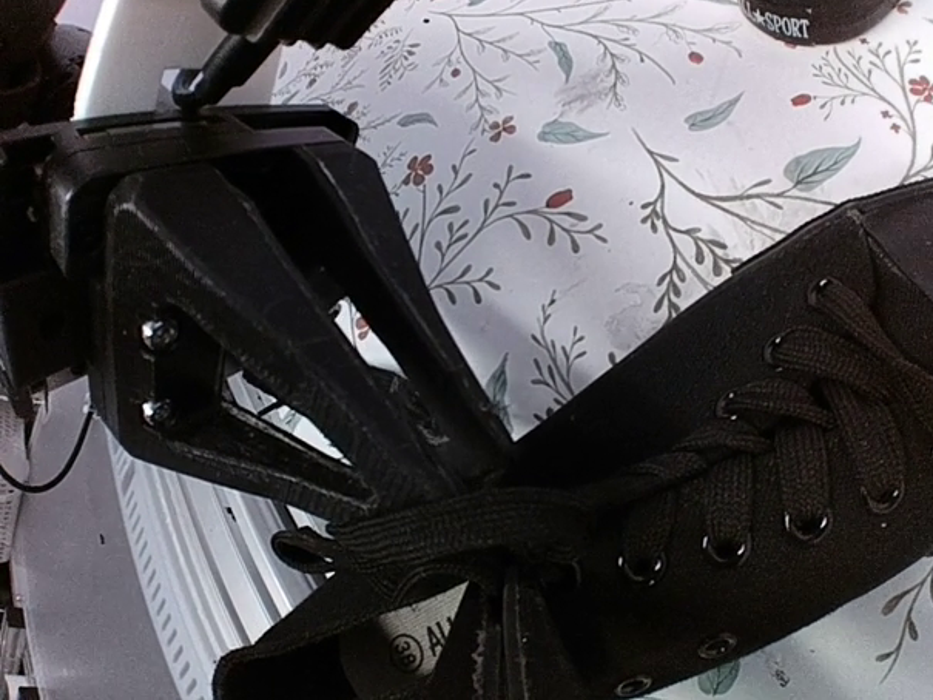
Which gripper side, right or left, should face away from the shoe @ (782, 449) for a sideways push, as the camera sees it? Answer: Left
To nudge the shoe with the gripper, which way should the gripper head, left or right, from the camera's view? Answer: Right
